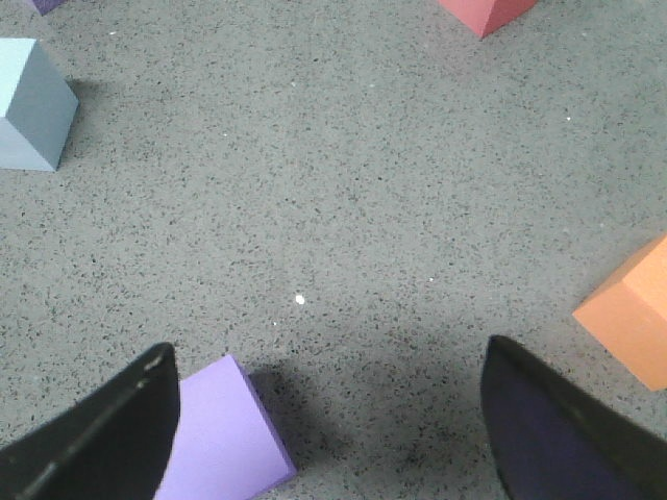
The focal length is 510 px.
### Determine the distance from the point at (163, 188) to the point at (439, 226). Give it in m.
The distance is about 0.188 m.

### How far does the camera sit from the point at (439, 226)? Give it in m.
Close to 0.340 m.

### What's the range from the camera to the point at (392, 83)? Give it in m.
Roughly 0.389 m.

